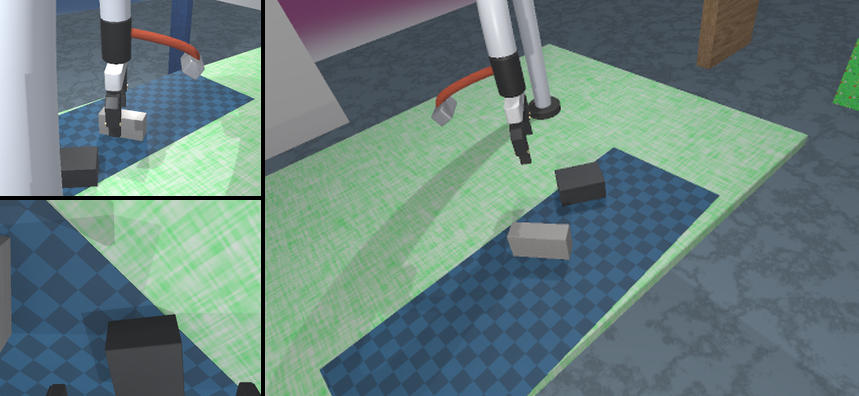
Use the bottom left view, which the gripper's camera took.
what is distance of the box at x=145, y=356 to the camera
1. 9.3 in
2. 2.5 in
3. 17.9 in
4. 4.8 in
1
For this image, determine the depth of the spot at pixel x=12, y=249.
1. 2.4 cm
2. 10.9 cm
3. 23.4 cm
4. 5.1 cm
3
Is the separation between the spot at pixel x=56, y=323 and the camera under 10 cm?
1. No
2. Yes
1
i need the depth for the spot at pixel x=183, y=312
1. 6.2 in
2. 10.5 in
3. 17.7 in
2
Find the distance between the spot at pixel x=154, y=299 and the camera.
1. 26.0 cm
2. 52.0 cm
1
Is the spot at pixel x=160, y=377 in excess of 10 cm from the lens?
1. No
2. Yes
2
